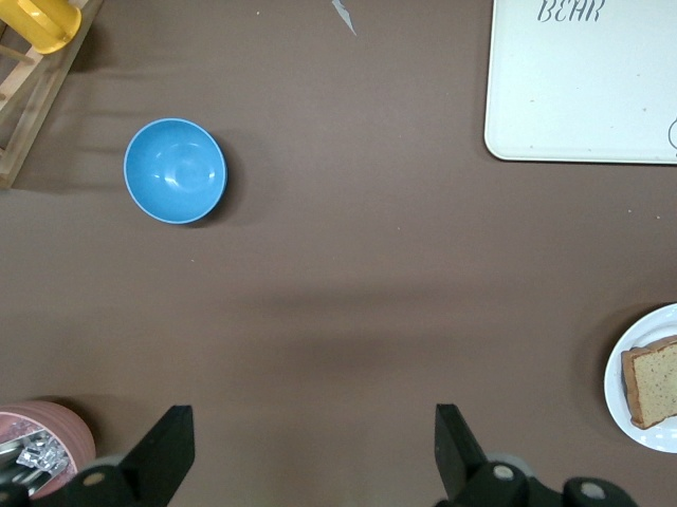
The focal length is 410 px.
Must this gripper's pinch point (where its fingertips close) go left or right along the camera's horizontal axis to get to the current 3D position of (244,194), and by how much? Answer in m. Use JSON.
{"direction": "left", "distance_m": 0.127}

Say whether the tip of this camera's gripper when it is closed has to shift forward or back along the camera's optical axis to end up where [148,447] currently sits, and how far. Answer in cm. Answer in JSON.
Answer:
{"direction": "back", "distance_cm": 4.5}

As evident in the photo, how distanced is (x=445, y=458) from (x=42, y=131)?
686mm

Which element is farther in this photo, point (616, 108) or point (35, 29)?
point (616, 108)

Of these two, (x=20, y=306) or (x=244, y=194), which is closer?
(x=244, y=194)

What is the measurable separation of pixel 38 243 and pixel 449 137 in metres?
0.616

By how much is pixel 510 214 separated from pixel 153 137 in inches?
19.39

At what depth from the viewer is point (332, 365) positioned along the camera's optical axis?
61.4cm

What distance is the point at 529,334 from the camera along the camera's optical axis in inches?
23.43

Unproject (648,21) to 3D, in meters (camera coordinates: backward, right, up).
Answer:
(-0.524, 0.394, 0.304)

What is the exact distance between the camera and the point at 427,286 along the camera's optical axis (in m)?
0.591

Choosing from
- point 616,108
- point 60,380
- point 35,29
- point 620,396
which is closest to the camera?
point 35,29

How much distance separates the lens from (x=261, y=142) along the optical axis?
56.8 centimetres

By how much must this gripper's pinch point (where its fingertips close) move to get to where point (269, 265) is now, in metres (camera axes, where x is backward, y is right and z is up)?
(-0.431, -0.095, 0.051)

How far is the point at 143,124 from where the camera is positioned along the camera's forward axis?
1.874 ft

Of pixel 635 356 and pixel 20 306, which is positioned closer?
pixel 635 356

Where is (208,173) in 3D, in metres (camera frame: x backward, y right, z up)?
(-0.563, -0.183, 0.116)

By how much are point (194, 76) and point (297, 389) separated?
473 mm

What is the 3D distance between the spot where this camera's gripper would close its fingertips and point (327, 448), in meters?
0.526

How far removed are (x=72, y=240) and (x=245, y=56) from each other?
0.369m

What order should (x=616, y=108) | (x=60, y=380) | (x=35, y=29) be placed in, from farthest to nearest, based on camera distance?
(x=60, y=380), (x=616, y=108), (x=35, y=29)

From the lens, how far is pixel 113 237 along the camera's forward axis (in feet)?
1.963

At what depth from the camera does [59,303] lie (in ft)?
2.028

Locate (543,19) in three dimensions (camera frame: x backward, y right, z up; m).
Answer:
(-0.528, 0.262, 0.311)

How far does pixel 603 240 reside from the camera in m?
0.570

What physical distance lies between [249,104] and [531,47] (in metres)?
0.384

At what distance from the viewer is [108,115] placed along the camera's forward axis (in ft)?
1.874
